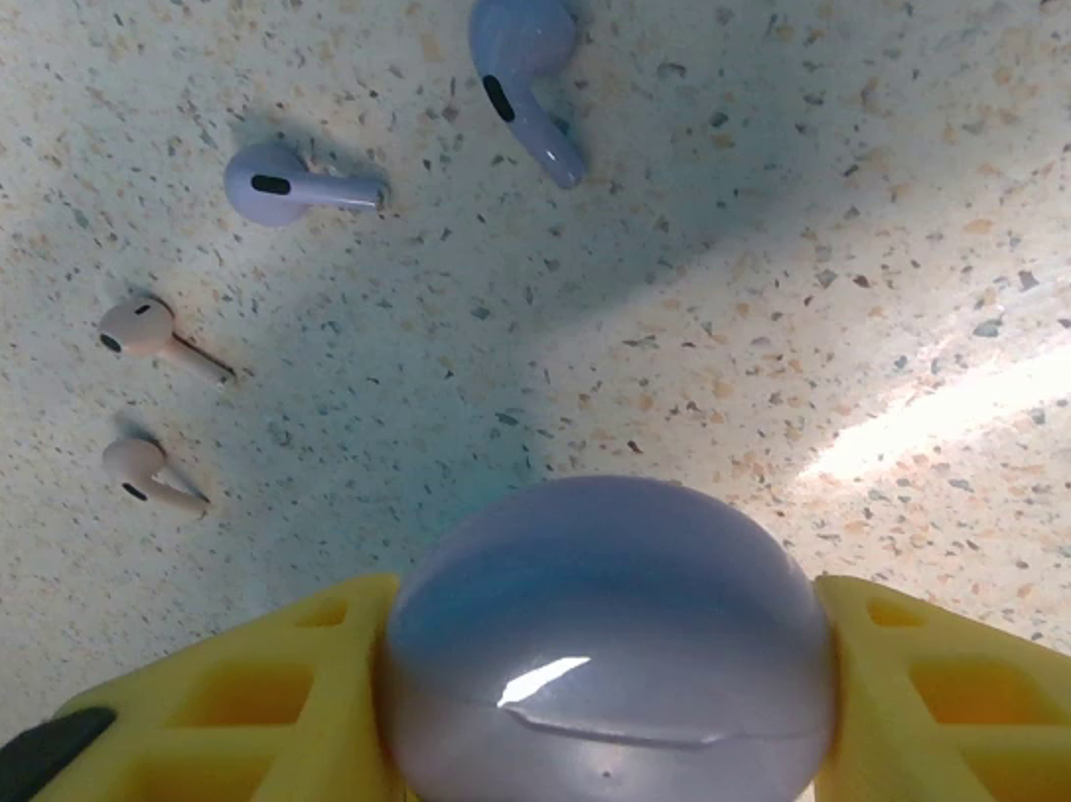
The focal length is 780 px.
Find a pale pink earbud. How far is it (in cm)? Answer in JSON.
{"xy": [131, 462], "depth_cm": 22.0}
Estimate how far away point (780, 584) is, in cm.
7.7
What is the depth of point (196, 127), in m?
0.160
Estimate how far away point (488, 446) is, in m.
0.177
